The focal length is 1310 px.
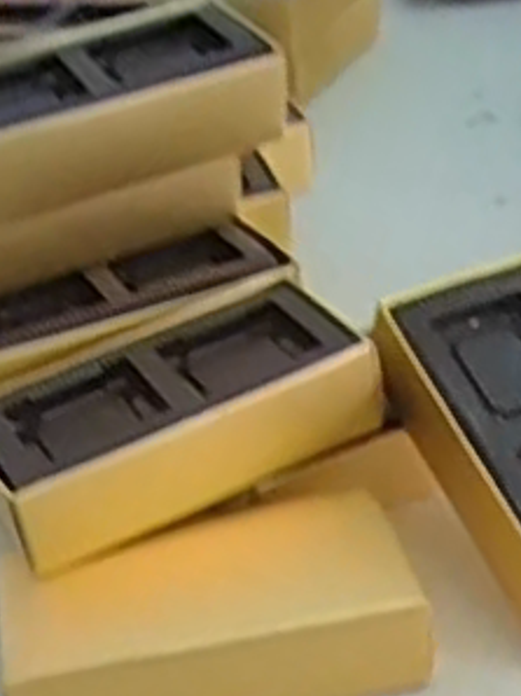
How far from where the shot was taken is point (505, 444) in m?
0.376

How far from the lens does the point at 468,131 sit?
67.6 cm

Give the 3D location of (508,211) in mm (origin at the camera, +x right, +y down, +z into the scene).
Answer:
(111, -60, 609)

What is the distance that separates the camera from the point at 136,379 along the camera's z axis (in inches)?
15.41

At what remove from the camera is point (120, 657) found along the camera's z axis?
0.341m

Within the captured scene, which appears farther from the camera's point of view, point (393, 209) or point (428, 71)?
point (428, 71)

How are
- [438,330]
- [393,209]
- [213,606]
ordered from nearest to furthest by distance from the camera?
[213,606] < [438,330] < [393,209]

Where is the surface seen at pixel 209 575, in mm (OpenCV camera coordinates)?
(-14, 65, 368)

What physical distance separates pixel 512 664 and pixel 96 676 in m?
0.117

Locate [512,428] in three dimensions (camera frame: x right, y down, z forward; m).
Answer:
(0.072, 0.024, 0.382)

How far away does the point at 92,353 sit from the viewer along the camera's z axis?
406mm

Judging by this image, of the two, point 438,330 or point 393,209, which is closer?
point 438,330

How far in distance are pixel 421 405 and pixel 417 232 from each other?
253mm

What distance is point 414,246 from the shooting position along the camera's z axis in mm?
627

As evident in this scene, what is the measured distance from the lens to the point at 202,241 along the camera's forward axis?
462 millimetres

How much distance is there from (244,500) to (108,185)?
0.113 m

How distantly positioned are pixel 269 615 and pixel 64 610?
57mm

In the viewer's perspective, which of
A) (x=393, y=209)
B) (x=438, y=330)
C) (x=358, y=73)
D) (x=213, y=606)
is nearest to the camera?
(x=213, y=606)

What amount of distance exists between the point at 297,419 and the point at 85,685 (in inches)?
3.92

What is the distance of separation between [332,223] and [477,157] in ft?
0.251

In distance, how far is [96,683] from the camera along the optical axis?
1.115 feet

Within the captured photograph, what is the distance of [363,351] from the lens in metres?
0.382
